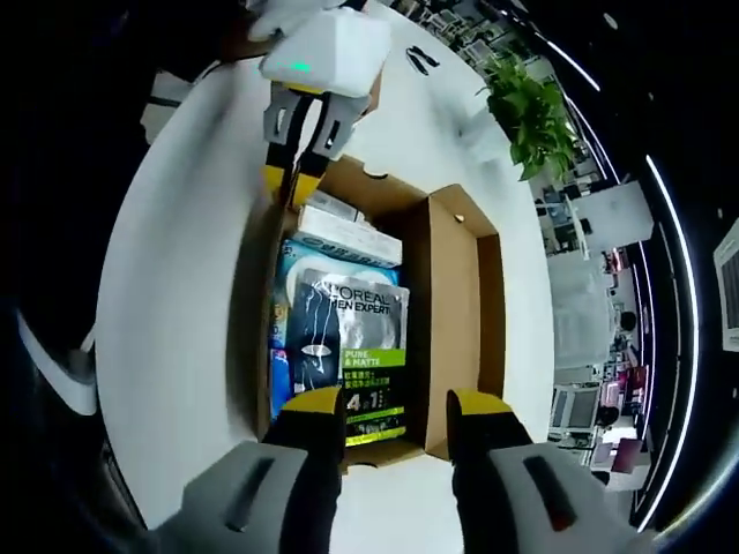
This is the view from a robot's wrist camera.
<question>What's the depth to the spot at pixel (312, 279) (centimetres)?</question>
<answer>around 20.4 cm</answer>
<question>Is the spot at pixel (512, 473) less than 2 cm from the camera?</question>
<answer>no</answer>
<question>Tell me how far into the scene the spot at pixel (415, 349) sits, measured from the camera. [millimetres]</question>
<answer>around 254 mm</answer>
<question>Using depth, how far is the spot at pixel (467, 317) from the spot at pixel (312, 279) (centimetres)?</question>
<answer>around 21.6 cm</answer>
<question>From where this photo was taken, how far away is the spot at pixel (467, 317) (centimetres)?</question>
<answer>around 32.1 cm</answer>
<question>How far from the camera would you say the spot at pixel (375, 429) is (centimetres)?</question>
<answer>around 21.2 cm</answer>
